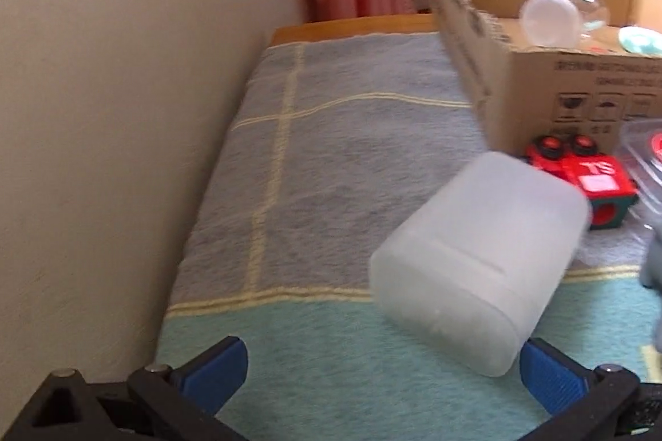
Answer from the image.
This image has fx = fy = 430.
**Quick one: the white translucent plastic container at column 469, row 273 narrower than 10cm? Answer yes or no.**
Yes

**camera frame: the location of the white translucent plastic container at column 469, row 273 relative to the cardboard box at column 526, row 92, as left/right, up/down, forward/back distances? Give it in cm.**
4.4 left; 8.6 down; 5.7 back

